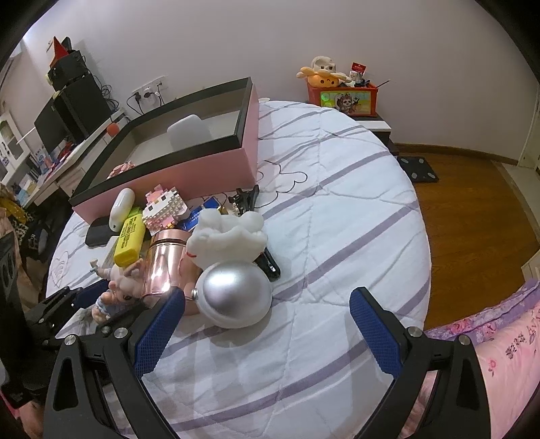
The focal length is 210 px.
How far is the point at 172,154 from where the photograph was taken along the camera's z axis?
17.0cm

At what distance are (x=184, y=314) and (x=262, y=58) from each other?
1.180 m

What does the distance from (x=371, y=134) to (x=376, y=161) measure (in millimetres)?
62

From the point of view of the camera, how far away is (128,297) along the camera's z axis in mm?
127

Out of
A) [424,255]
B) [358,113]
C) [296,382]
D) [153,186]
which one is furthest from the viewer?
[358,113]

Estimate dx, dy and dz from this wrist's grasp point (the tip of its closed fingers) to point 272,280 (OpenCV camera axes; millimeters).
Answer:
(4, -3, 14)

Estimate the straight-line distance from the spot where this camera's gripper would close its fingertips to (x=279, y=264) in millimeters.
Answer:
26

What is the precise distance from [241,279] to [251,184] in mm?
111

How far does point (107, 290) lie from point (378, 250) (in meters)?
0.221

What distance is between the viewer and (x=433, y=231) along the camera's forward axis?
836 millimetres

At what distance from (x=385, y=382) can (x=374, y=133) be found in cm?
97.8

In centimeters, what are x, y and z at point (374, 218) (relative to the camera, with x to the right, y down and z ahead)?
(8.9, -1.0, 15.3)

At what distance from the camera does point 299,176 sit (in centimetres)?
19.8

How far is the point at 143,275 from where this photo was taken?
132 millimetres

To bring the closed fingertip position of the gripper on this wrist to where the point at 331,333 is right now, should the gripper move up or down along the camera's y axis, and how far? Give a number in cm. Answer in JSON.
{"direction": "down", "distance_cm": 2.7}

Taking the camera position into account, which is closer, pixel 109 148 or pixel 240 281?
pixel 240 281

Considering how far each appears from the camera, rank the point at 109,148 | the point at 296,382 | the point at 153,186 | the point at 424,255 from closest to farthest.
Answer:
the point at 296,382
the point at 424,255
the point at 153,186
the point at 109,148

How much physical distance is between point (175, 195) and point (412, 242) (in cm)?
20.8

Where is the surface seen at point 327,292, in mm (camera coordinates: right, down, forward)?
(41, 40, 130)

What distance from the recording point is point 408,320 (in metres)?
0.106

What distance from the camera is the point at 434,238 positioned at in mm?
812

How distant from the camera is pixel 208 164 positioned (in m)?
0.181

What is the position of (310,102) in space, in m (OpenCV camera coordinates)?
(0.235, -0.684, 0.931)

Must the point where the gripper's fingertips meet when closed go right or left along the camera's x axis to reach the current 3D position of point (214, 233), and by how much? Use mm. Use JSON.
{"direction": "left", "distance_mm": 31}

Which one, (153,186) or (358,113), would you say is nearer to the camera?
(153,186)

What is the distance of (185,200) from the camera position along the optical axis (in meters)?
0.214

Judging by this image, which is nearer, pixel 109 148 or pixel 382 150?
pixel 382 150
